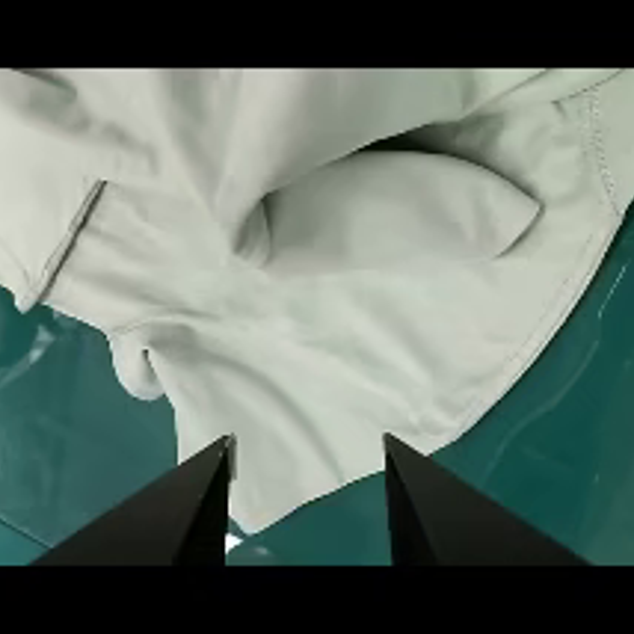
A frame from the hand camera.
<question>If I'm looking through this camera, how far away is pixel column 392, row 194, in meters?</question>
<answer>The camera is 0.36 meters from pixel column 392, row 194.</answer>
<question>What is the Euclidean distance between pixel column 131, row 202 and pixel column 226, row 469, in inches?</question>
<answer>They're about 12 inches apart.</answer>
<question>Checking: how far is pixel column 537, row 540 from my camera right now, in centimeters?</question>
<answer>That's 11 centimeters.</answer>
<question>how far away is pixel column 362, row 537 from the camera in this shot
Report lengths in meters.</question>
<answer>I'd say 0.42 meters.</answer>
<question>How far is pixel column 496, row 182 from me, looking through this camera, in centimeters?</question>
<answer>34 centimeters or so.</answer>
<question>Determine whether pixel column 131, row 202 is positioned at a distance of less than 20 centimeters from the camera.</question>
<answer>No</answer>
